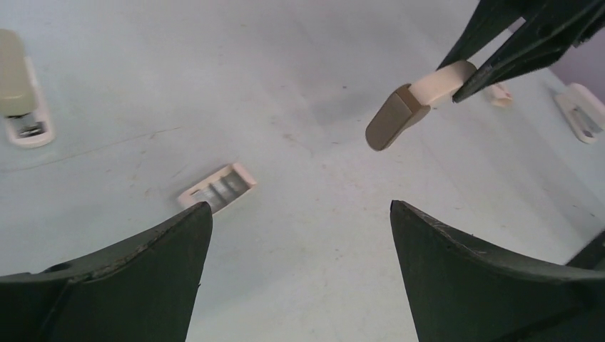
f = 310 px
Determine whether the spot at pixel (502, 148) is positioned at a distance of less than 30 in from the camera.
Yep
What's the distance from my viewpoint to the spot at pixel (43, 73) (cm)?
The spot at pixel (43, 73) has a depth from the camera of 29.6 cm.
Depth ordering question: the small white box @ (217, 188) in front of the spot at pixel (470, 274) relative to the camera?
Nope
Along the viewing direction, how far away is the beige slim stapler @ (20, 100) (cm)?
The beige slim stapler @ (20, 100) has a depth from the camera of 22.4 cm.
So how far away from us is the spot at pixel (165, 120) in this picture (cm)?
The spot at pixel (165, 120) appears at a camera distance of 30.9 cm.
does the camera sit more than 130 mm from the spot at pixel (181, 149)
Yep
